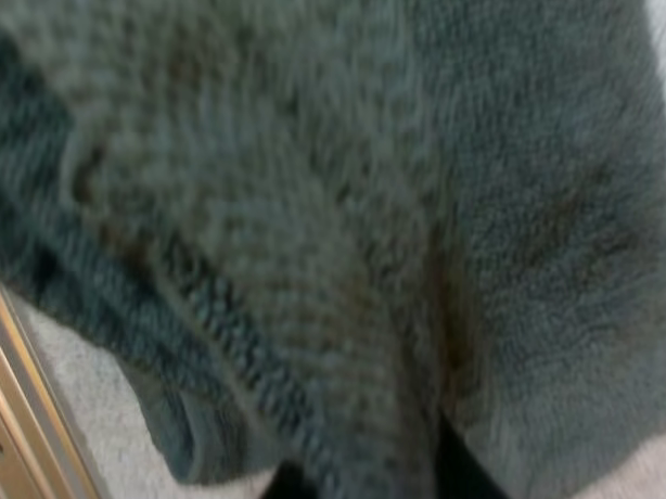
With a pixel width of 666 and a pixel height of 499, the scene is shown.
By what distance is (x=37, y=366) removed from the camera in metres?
0.229

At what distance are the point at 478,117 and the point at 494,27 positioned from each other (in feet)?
0.049

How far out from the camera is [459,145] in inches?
4.53

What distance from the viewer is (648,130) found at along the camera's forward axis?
0.123m

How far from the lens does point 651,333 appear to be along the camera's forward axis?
13.8 cm

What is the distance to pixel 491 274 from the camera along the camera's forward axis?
0.416ft

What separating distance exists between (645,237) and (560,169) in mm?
26

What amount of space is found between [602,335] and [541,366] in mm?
14

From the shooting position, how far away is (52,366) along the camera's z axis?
228 millimetres

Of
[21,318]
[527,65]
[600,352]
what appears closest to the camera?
[527,65]

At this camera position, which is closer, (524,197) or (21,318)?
(524,197)

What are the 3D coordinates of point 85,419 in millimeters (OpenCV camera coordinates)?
(-88, 61, 238)

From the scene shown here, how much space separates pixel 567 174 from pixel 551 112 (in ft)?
0.040

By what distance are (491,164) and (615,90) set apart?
0.026m

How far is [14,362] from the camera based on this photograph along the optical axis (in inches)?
9.03

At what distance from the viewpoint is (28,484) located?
0.841ft

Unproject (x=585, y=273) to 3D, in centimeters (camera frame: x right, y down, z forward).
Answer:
(5.0, 0.5, 13.2)

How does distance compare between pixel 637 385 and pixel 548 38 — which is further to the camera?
pixel 637 385

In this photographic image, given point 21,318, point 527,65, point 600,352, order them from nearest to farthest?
point 527,65 < point 600,352 < point 21,318

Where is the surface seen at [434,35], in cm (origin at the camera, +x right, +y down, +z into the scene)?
(1.7, -3.5, 11.0)

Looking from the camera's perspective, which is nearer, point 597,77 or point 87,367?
point 597,77

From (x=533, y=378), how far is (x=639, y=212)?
0.039m

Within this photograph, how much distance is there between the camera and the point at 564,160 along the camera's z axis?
0.396 ft
